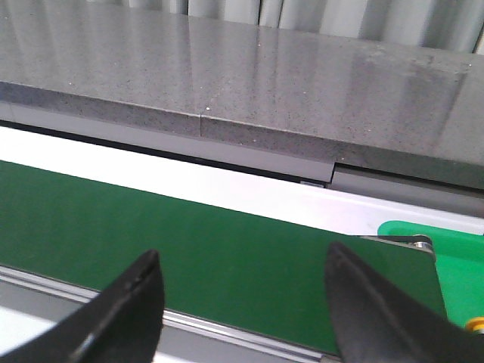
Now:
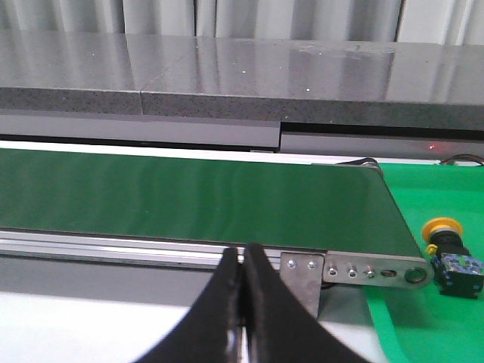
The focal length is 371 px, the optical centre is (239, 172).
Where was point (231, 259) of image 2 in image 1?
on the gripper
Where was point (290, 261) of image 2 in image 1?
out of view
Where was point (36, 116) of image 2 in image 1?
[101, 124]
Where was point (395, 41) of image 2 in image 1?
[474, 51]
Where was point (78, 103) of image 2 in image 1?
[140, 118]
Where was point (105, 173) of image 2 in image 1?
[163, 223]
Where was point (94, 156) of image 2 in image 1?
[154, 197]
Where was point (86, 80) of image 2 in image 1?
[150, 92]
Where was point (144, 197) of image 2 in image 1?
[198, 262]
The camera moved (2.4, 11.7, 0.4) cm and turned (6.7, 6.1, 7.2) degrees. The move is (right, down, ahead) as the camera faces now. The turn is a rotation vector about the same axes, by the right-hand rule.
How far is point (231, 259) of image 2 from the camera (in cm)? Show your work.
Match in image 1: it moves with the camera, so can't triangulate
Estimated depth ≈ 10.2 cm
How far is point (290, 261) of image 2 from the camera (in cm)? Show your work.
Match in image 1: out of view, so can't triangulate
Estimated depth ≈ 29.2 cm
